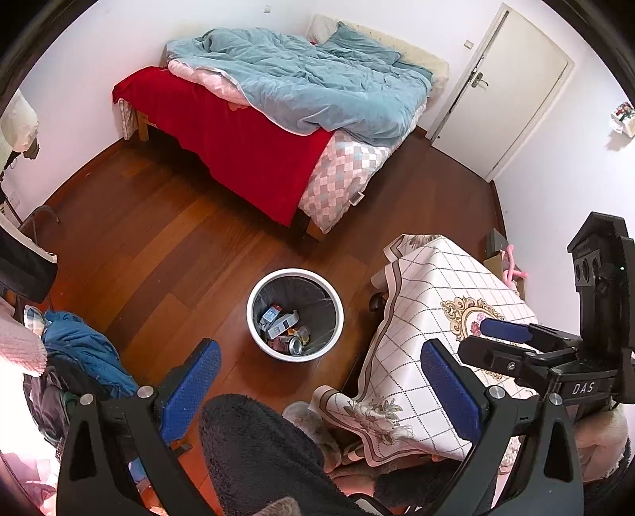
the white bin seen at (295, 316) depth from viewpoint	799 mm
measured distance the white bin seen at (295, 316) to point (310, 332)	80 mm
point (173, 352) distance from viewpoint	703 mm
point (310, 332) distance from viewpoint	810 mm
